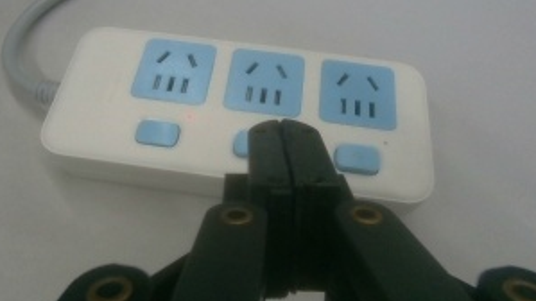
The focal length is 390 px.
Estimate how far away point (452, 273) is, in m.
0.17
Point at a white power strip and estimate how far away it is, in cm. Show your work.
Location: (165, 94)
Endpoints: (56, 99), (428, 142)
Size in pixels = √((428 - 56)² + (142 - 99)²) = 374 px
Physical size ≈ 16.2 cm
Distance = focal length · physical size / size in pixels = 390 · 16.2 / 374 = 16.9 cm
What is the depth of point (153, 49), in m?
0.18
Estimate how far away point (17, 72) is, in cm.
19.2
